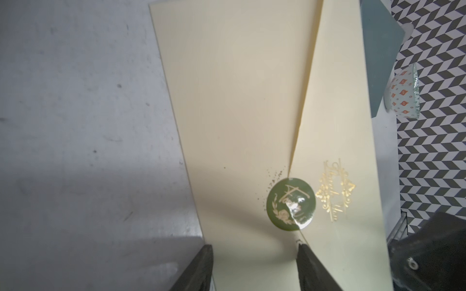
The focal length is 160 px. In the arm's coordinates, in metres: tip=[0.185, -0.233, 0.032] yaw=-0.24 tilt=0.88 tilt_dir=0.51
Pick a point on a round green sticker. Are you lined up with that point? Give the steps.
Round green sticker: at (290, 204)
Spot straight below the gripper: (245, 247)
Error right in the image ~ 0.020 m
Error up in the image ~ 0.023 m
Image right, in the arm's axes = (cos(yaw), sin(yaw)) = (cos(-0.24), sin(-0.24)) = (0.971, -0.238)
Image up, in the arm's axes = (-sin(yaw), cos(yaw)) = (0.238, 0.971)
Move = error right * image right + error up * image up = 0.020 * (0.971, -0.238) + 0.023 * (0.238, 0.971) = (0.025, 0.018) m
New position = tip + move = (0.185, -0.233) + (0.025, 0.018) = (0.210, -0.215) m
Distance to move = sqrt(0.025**2 + 0.018**2) = 0.031 m
Lined up (within 0.02 m)? 0.031 >= 0.02, so no
